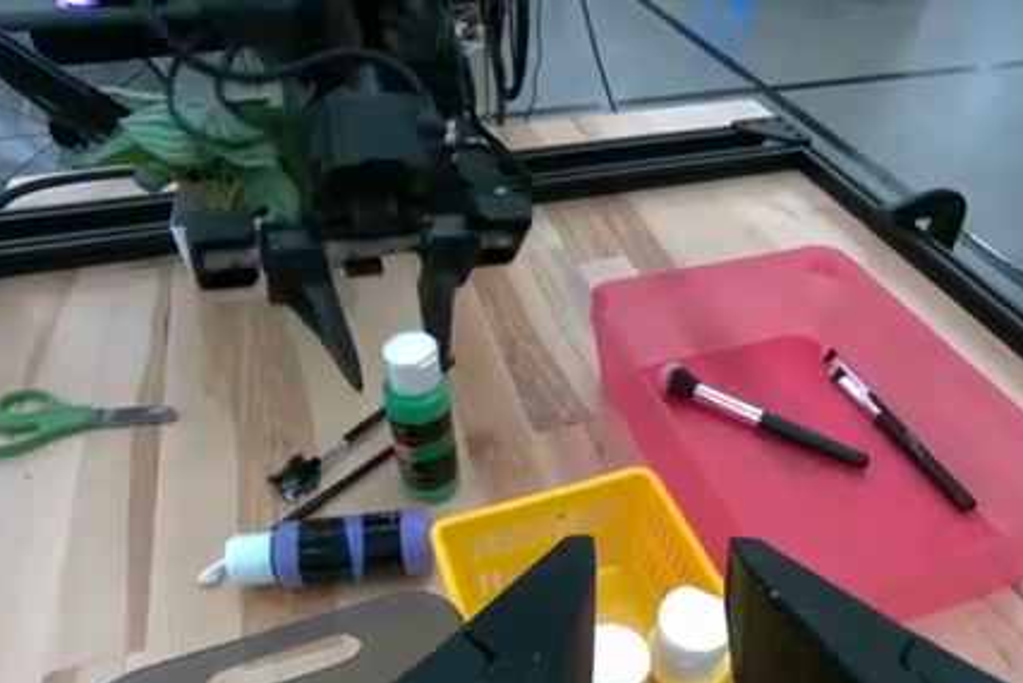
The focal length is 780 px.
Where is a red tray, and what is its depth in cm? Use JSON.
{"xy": [746, 315], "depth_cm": 55.2}
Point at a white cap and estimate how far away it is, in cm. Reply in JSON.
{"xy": [410, 351], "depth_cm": 39.0}
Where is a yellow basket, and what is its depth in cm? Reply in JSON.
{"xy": [619, 506], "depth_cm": 39.3}
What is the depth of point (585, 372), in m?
0.538
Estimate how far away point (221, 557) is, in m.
0.415
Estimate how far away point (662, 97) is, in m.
3.368
